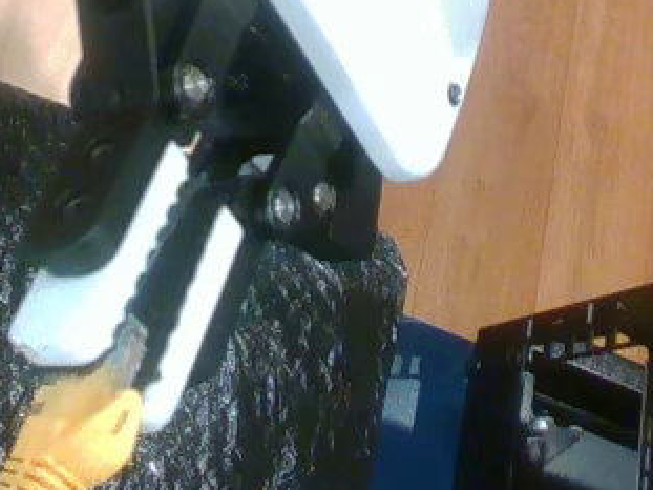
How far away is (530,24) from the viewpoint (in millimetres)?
1955

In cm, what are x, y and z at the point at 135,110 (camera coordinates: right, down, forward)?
(-2.7, -1.9, 17.9)

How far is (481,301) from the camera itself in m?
1.799

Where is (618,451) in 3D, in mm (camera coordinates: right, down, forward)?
(160, 113, 718)

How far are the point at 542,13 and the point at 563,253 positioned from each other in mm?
374

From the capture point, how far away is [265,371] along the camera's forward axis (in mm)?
579

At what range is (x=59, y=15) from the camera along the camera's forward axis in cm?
66.6

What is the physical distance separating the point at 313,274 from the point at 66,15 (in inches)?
7.85

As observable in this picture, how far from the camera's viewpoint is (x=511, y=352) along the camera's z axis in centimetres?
69.8

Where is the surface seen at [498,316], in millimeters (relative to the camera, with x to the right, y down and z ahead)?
(241, 100, 1808)

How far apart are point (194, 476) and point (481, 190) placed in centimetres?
133.3

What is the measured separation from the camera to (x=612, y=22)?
6.727 feet

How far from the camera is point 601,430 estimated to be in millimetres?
714

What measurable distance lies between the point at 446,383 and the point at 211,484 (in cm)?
19.0

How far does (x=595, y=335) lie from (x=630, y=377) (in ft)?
0.282

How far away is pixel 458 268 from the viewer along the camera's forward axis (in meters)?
1.790

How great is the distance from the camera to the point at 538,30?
1.962 m

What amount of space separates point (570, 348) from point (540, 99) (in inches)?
51.83
